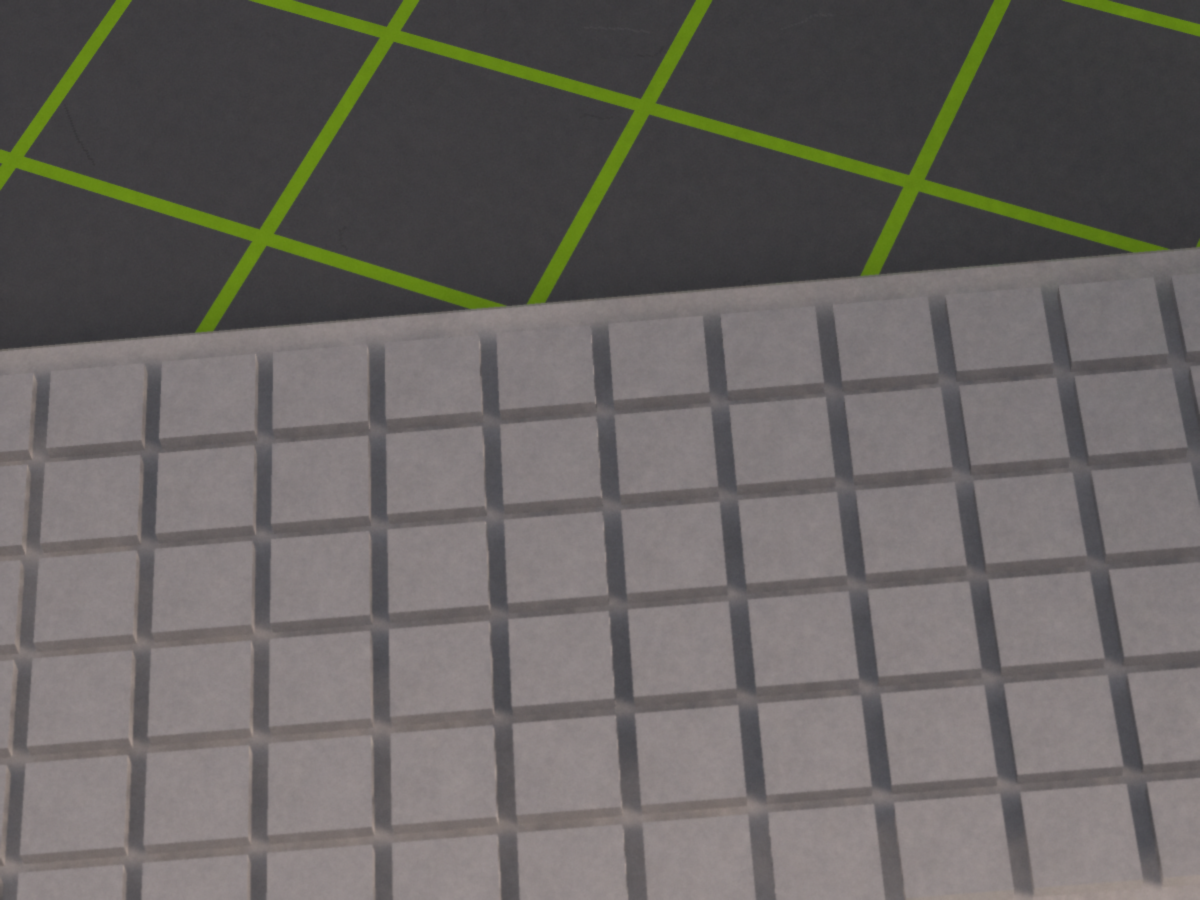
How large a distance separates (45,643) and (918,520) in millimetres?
141

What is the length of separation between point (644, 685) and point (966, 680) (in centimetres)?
5.0

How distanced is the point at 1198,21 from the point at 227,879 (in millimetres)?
246

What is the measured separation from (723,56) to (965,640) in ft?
0.476

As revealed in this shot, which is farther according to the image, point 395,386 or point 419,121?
point 419,121

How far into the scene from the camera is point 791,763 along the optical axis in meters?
0.461

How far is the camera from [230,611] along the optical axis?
48.3 cm

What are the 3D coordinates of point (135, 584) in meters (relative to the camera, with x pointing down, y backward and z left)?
(0.022, -0.488, 0.075)

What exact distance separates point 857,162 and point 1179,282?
0.229ft

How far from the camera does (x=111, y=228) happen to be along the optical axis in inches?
21.78

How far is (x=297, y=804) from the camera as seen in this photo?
0.463 meters

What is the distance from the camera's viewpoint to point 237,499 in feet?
1.627

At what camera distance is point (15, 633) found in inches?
19.05

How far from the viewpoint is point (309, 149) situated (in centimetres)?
56.1

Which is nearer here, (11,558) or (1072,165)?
(11,558)

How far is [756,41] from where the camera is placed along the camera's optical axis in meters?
0.568

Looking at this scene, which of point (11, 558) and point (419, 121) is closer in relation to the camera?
point (11, 558)

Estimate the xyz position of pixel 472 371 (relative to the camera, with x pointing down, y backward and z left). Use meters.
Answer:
(-0.013, -0.507, 0.021)

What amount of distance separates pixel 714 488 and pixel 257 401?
8.0 cm

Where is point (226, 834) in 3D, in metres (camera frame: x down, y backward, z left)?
(0.059, -0.460, 0.057)

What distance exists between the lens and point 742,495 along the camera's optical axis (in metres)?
0.493
